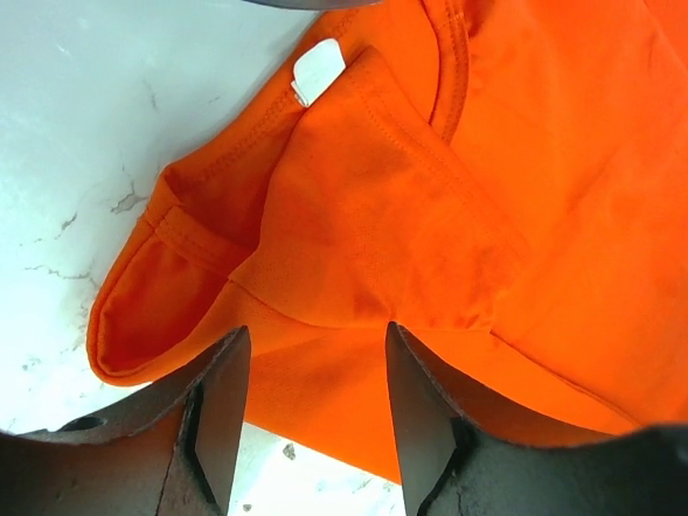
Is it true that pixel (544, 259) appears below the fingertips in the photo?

no

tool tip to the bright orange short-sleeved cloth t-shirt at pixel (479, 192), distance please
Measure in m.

0.149

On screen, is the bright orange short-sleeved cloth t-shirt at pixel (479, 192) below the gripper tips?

no

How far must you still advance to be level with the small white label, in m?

0.108

